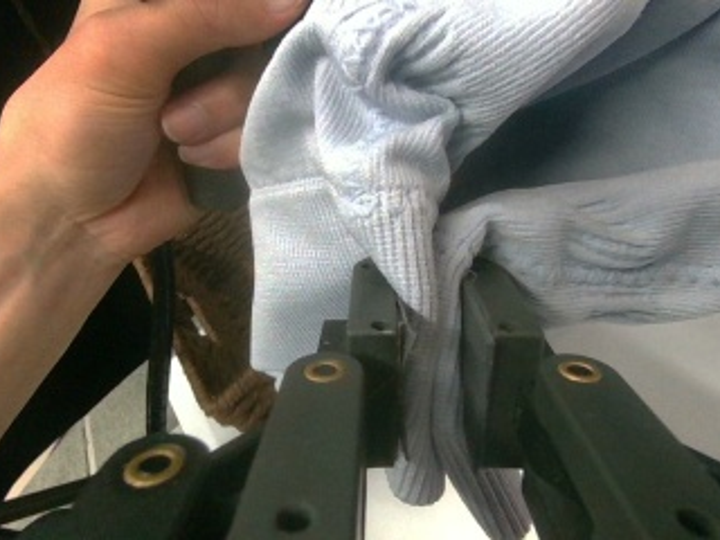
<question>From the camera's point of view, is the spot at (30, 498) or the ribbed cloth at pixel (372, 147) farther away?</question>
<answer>the spot at (30, 498)</answer>
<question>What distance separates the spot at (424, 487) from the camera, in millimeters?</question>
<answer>92 mm</answer>
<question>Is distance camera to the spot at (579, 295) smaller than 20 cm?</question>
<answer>yes</answer>
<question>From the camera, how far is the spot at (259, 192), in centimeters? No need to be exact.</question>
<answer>11 cm</answer>
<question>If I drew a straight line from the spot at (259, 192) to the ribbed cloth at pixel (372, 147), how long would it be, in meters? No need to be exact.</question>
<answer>0.03 m</answer>
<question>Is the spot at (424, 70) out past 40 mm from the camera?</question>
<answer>yes</answer>
